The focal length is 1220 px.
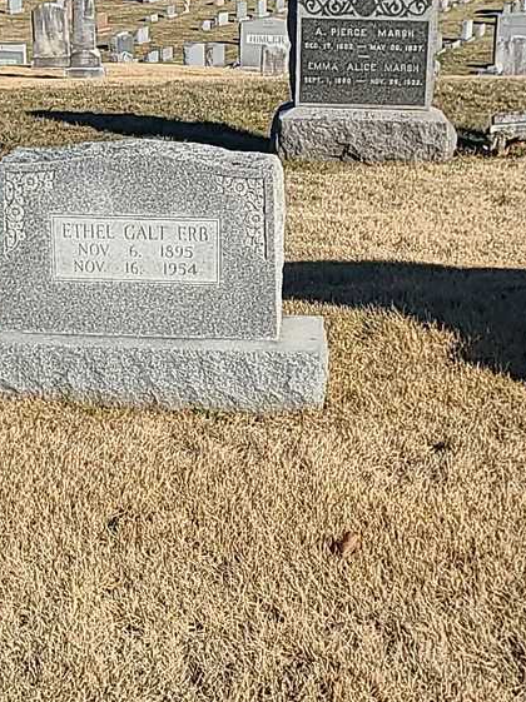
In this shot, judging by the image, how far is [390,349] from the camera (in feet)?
20.3

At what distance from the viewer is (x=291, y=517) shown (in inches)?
176

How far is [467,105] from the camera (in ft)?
47.9

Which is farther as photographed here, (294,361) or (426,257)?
(426,257)

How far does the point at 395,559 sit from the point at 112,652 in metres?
1.07

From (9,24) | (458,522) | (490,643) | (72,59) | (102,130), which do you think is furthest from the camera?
(9,24)

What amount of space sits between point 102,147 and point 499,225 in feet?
14.8

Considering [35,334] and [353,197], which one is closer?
[35,334]

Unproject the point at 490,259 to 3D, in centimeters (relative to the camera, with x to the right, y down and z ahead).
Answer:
(152, -62, 821)

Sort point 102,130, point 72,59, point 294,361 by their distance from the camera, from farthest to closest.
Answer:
point 72,59 > point 102,130 > point 294,361

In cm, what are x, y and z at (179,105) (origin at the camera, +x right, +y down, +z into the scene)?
(-99, -293, 1436)

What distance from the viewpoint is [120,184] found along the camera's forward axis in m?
5.55

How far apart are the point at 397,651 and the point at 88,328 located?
258cm

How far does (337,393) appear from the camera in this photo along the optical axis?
571 cm

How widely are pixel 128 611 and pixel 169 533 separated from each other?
0.52 m

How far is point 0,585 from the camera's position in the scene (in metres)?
4.00

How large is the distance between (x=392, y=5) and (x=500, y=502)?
834cm

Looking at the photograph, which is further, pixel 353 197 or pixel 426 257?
pixel 353 197

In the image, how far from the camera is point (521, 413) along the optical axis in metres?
5.51

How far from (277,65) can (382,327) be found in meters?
14.5

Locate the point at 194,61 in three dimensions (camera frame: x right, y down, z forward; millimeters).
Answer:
(-1226, -5211, 21610)

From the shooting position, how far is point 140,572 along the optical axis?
4.08 m

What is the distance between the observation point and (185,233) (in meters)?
5.59
